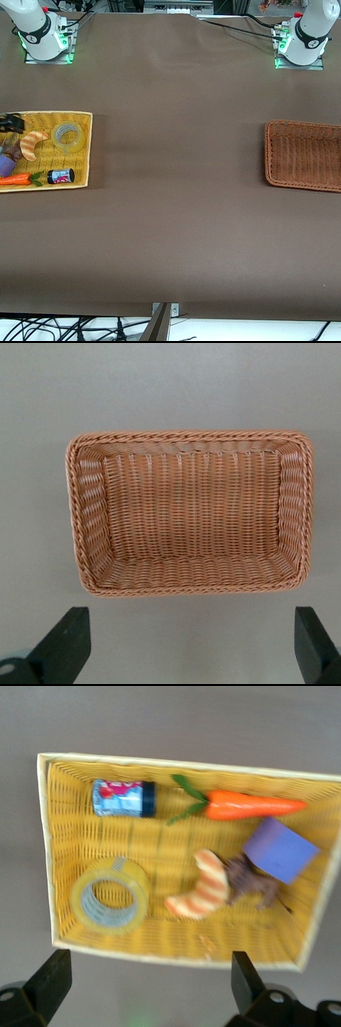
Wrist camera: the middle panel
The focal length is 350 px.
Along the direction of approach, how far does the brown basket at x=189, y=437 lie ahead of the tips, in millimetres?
322
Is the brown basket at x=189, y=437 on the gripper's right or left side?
left
